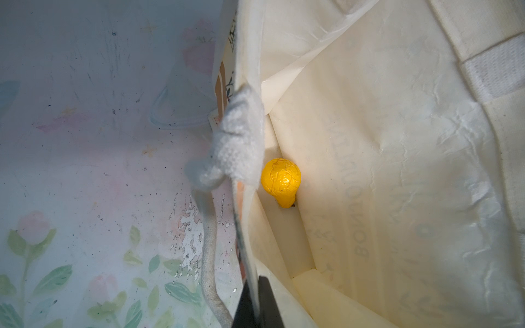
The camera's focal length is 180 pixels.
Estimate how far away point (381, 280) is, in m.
0.227
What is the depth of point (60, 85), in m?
0.295
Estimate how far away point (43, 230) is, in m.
0.272
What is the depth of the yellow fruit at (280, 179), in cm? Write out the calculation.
Actual size ~ 6.0 cm
Edges: (275, 197), (286, 159)
Apparent size = sqrt((286 - 275)**2 + (197 - 159)**2) = 40 px
Distance from the camera = focal length * actual size / apparent size = 180 * 6.0 / 40 = 27.0 cm
